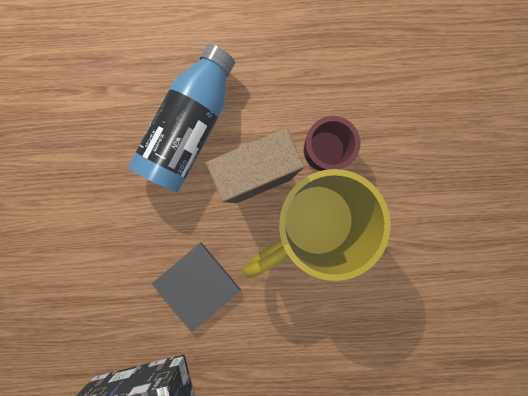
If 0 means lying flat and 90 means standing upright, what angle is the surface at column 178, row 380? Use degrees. 90
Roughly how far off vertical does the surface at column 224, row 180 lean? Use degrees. 90
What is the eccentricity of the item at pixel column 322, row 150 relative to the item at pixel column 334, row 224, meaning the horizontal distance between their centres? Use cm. 7
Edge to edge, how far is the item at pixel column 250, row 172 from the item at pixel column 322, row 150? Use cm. 2
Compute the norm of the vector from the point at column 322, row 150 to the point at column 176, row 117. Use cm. 14
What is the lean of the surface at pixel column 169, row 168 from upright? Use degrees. 55
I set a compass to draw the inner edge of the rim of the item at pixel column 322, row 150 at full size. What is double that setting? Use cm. 4
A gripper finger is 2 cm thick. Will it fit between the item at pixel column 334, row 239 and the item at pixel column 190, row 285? yes
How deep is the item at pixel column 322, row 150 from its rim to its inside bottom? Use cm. 4
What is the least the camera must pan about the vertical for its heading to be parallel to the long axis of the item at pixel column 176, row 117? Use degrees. 29
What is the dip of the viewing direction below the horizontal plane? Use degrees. 89
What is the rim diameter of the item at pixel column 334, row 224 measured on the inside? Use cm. 7
